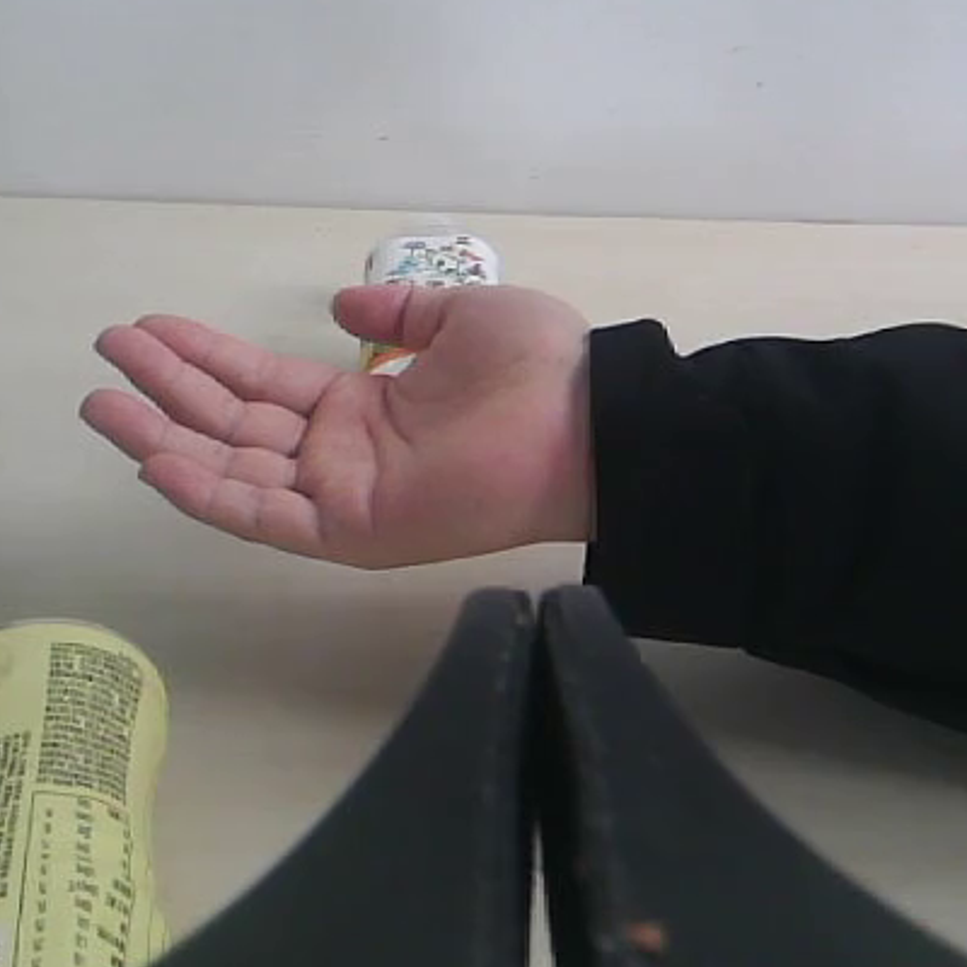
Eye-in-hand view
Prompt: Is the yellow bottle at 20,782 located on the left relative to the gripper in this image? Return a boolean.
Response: True

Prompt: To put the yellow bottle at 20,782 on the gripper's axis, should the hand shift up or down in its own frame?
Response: Down.

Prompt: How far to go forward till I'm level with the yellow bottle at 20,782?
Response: Approximately 0.120 meters.

